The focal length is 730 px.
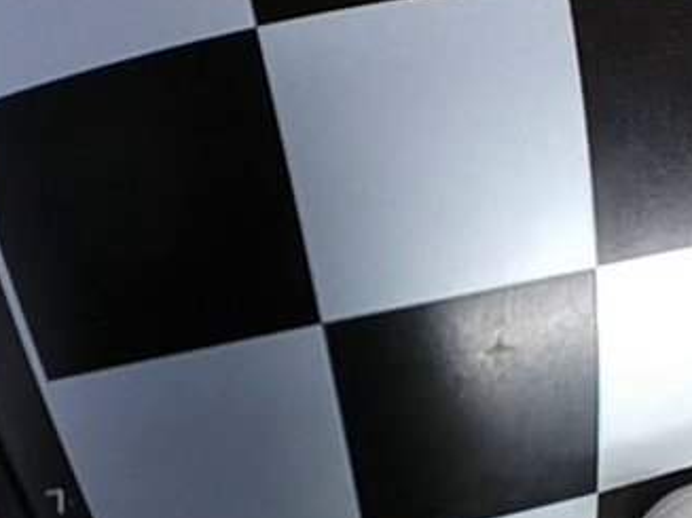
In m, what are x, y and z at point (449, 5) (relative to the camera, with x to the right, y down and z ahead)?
(0.011, -0.025, 0.069)

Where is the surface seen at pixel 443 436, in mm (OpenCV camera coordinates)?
(12, 21, 84)

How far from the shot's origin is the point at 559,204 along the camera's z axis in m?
0.08

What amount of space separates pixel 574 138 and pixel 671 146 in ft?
0.04

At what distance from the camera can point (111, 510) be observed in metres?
0.08

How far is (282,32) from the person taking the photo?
0.223 feet

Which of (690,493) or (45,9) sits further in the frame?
(690,493)

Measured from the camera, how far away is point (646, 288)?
0.266 ft

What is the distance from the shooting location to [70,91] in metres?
0.07

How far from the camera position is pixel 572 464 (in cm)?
8.7

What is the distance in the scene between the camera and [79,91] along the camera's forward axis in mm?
67

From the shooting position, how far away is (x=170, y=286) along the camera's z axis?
0.244 ft

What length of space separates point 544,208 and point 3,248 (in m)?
0.06

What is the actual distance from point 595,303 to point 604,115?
21 millimetres

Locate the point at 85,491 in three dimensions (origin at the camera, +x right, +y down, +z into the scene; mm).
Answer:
(-31, 28, 81)

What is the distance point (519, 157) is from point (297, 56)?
0.082 ft

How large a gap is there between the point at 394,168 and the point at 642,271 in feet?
0.10

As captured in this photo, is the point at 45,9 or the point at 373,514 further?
the point at 373,514

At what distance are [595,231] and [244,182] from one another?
0.126ft

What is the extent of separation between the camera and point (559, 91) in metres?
0.07
